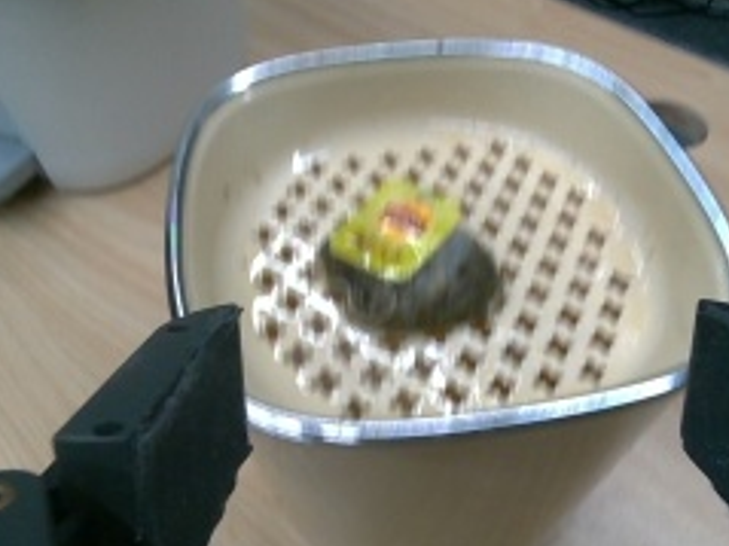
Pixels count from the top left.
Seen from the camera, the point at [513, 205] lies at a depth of twenty-one centimetres.
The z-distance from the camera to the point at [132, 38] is thirty-three centimetres.
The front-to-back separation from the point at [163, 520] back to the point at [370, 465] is seven centimetres.
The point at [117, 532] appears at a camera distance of seven centimetres.
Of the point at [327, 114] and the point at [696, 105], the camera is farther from the point at [696, 105].
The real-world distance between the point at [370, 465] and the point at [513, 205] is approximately eleven centimetres.
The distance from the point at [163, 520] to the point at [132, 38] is thirty-one centimetres.
